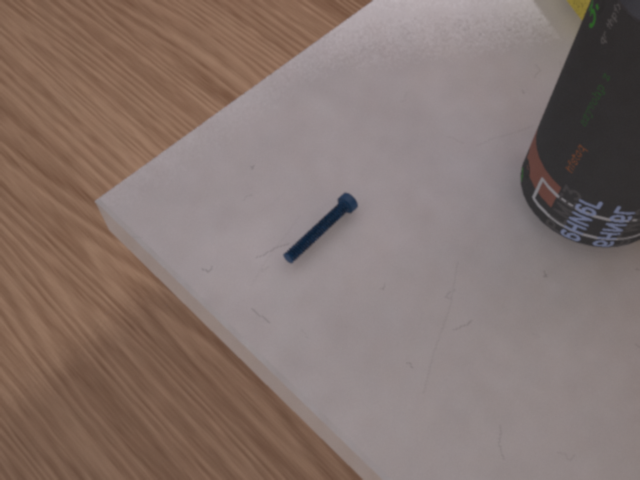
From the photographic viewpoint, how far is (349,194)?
0.311 meters

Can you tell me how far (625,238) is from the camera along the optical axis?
0.297 metres

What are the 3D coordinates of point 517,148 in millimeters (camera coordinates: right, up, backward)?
(97, 45, -337)

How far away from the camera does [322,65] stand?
1.201 feet

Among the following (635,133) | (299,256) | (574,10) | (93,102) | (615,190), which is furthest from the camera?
(93,102)

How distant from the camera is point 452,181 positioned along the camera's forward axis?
0.327 m

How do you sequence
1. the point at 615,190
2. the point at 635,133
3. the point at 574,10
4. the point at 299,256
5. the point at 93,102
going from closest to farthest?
the point at 635,133, the point at 615,190, the point at 299,256, the point at 574,10, the point at 93,102

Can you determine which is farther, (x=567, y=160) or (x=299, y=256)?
(x=299, y=256)

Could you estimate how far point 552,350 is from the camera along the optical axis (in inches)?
11.12

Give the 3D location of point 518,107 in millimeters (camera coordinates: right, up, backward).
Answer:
(102, 68, -351)

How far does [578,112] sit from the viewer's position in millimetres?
257

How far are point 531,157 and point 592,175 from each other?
39mm

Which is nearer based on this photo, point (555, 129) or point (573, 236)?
point (555, 129)

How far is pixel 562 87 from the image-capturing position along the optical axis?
0.265 m

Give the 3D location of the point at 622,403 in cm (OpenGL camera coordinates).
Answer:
(12.0, -6.5, -27.1)

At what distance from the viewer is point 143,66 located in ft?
4.085

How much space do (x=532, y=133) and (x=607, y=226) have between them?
0.073 metres

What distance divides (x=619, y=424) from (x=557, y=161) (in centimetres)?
10.7

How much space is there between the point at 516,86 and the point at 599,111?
11.7 cm

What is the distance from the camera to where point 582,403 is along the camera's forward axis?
271mm

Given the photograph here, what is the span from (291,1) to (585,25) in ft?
3.836

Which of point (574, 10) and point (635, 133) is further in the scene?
point (574, 10)
